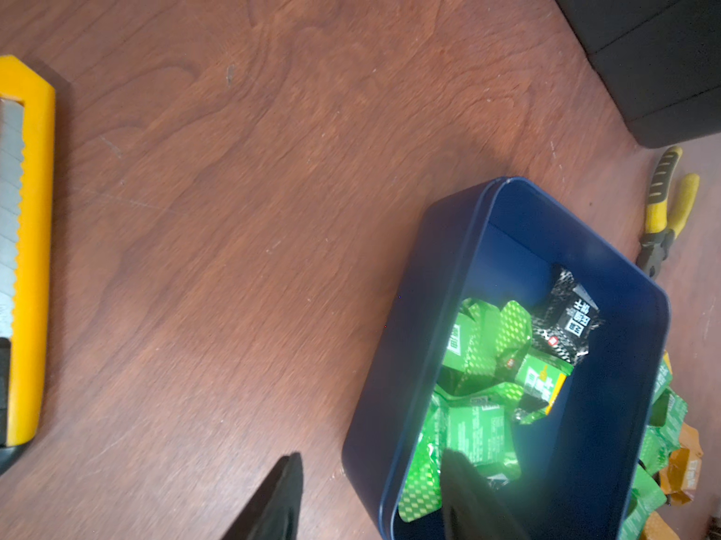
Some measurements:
Q: Tell me the gap between the fingertips and the yellow utility knife seen at <4, 223>. I need it in centimeters. Round it. Number only.
A: 16
Q: Tell me the gap between the fingertips and the green packet seen at <646, 496>. I need it in centimeters. Round it. Number only.
A: 36
